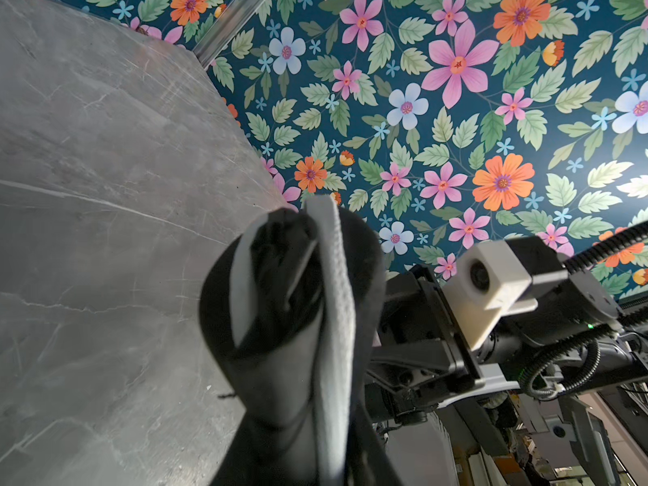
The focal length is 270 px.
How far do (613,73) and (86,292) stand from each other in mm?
896

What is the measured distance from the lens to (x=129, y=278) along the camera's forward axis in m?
0.275

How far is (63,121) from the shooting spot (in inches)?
11.26

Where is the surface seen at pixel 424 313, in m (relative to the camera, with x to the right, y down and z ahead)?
(0.078, 0.052, 0.217)

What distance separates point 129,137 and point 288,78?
42.1cm

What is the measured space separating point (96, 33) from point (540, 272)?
1.955 ft

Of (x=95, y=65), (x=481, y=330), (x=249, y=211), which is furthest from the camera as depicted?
(x=249, y=211)

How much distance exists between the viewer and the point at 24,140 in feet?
0.805

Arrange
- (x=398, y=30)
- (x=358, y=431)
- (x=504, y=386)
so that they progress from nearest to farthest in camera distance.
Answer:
1. (x=358, y=431)
2. (x=504, y=386)
3. (x=398, y=30)

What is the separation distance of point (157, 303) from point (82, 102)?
0.251 m

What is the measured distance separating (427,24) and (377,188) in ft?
1.079

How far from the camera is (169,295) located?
0.305 metres

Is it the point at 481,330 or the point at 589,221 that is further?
the point at 589,221

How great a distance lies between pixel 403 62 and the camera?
1.969ft

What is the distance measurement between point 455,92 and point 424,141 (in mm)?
106

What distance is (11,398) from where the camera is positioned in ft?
0.564

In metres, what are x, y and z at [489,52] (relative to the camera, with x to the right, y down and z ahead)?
(0.334, -0.361, 0.568)

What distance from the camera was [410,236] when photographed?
2.395 ft

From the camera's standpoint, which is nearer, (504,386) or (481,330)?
(481,330)

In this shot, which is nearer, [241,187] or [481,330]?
[481,330]

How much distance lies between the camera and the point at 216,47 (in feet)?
2.061

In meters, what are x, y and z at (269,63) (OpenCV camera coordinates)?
(-0.133, -0.404, 0.650)

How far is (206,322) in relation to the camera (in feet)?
0.218
